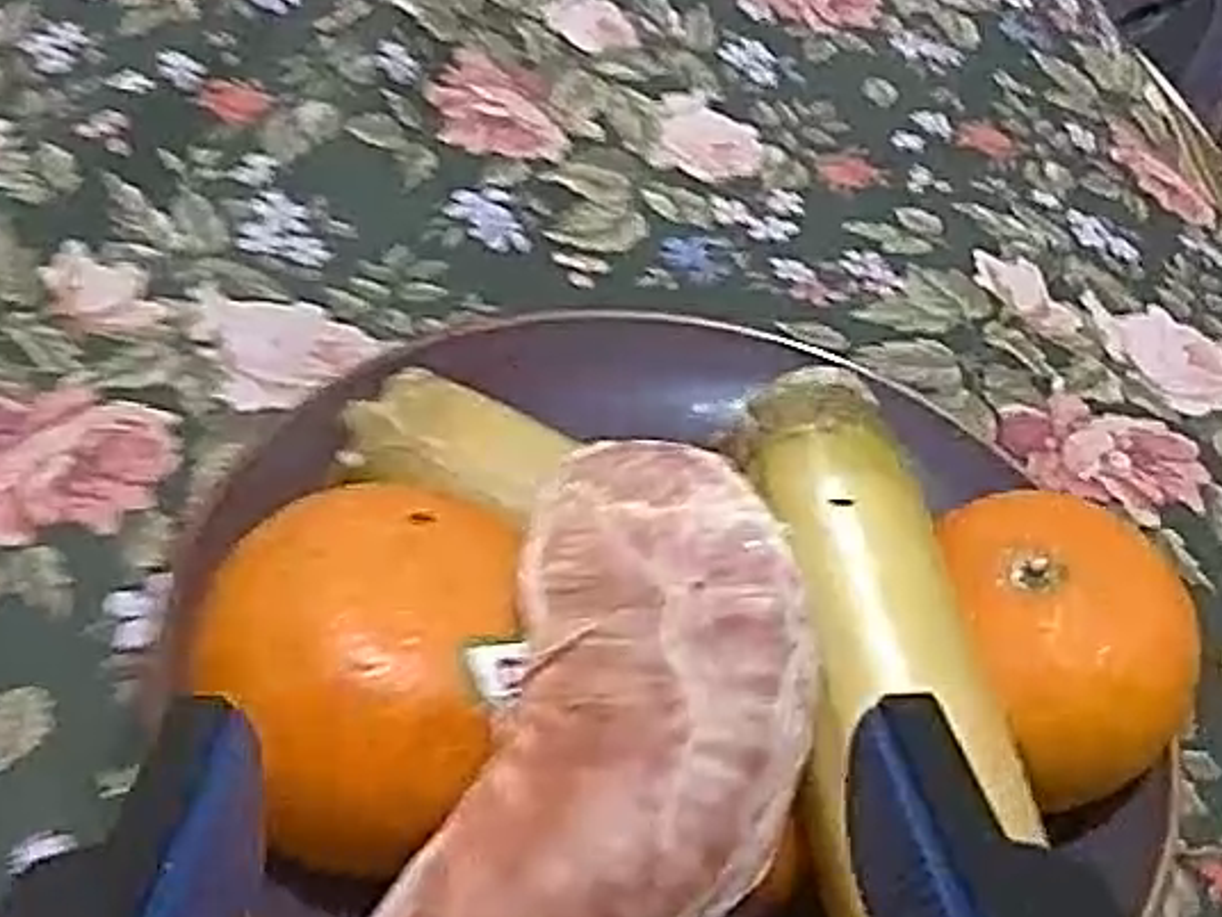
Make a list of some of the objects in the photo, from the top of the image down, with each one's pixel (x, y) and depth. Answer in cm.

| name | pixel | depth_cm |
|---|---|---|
| orange fruit | [340, 626] | 20.3 |
| orange fruit | [1081, 630] | 22.8 |

